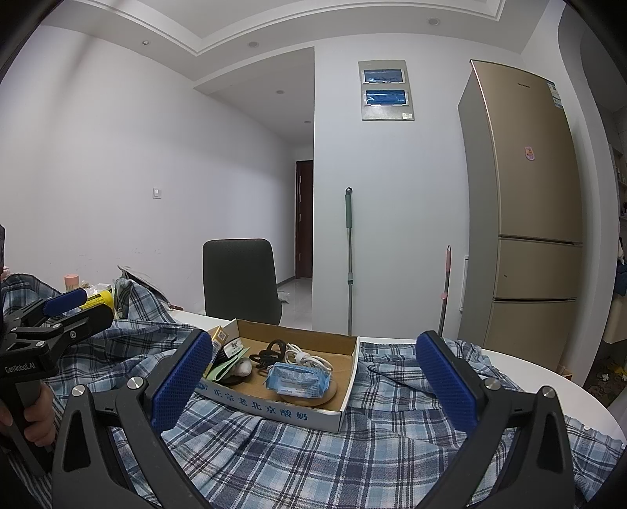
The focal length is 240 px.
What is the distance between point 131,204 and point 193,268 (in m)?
0.913

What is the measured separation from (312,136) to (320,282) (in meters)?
3.097

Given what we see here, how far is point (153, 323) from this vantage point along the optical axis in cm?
35.9

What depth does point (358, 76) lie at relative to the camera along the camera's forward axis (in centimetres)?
125.2

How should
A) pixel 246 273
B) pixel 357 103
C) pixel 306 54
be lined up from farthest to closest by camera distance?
pixel 306 54 → pixel 357 103 → pixel 246 273

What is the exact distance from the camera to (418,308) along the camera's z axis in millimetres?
1332

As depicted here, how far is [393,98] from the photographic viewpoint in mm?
1208

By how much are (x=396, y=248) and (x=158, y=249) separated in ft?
5.940

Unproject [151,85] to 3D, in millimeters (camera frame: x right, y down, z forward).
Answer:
(-1348, -1477, 1252)

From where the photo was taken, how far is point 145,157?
1450 millimetres

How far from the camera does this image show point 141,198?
148.6 cm

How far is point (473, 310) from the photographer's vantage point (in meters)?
1.014

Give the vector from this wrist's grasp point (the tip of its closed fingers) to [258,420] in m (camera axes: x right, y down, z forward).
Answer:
(-0.064, 0.149, 0.102)

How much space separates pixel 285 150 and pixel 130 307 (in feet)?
13.300

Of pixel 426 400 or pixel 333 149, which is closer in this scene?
pixel 426 400

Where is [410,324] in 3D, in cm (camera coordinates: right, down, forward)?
(60.6, 38.6, 135.8)

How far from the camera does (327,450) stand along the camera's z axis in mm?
198

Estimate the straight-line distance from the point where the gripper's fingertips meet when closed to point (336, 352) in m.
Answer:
0.303

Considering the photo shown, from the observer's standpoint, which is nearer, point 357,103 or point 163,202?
point 357,103

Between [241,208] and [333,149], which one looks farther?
[241,208]

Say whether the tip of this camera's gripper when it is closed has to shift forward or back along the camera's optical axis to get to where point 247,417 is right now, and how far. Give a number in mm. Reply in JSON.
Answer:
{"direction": "forward", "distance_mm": 104}

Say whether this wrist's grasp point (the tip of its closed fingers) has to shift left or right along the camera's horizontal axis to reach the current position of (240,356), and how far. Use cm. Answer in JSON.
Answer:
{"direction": "left", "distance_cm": 10.8}

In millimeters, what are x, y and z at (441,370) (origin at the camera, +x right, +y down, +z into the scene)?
(52, 44, 80)

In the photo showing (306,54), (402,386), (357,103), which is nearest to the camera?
(402,386)

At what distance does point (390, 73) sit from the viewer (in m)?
1.172

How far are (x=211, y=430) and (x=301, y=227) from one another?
4.291m

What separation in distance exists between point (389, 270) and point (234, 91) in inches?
93.10
